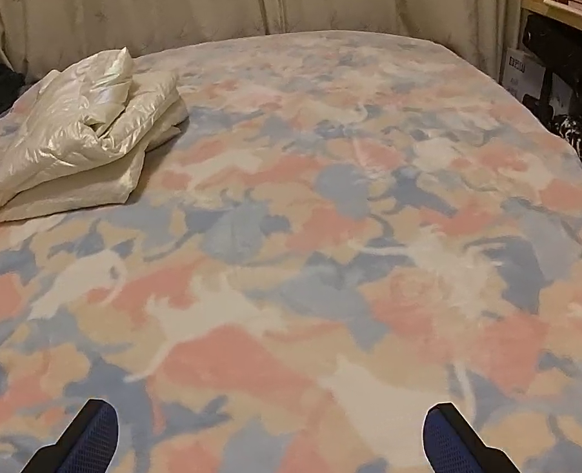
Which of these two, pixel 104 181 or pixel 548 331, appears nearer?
pixel 548 331

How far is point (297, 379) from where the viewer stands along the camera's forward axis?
0.491 feet

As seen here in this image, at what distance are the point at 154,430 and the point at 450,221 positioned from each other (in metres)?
0.19

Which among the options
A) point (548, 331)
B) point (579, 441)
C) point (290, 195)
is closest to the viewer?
point (579, 441)

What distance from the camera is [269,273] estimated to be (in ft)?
0.64

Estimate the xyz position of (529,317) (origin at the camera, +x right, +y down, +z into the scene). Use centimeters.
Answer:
(11.5, 3.5, 16.4)

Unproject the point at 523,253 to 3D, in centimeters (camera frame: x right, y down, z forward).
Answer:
(13.0, 0.6, 19.6)

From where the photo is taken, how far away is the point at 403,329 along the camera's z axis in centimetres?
16.5

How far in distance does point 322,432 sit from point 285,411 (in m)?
0.02

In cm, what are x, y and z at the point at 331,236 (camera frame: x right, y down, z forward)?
(2.2, 0.0, 21.5)

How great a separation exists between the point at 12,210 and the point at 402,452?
30.1cm

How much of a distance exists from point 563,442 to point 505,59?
599 millimetres

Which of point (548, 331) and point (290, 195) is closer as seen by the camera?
point (548, 331)

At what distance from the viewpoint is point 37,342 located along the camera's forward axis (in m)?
0.17

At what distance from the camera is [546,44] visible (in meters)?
0.40

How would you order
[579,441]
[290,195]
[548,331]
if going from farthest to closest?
[290,195], [548,331], [579,441]

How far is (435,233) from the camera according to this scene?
212 mm

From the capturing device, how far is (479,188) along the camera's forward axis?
24.3 centimetres

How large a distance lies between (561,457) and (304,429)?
105 mm

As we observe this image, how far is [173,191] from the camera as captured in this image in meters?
0.26

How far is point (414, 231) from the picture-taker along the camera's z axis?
21.5 centimetres
